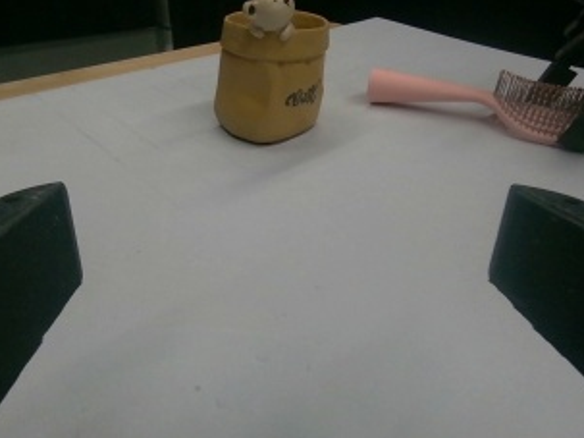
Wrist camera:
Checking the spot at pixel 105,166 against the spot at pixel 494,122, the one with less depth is the spot at pixel 105,166.
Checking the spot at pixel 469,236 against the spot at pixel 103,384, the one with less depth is the spot at pixel 103,384.
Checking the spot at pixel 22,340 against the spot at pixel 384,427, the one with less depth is the spot at pixel 22,340.
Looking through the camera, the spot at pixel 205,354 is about 164 mm away.
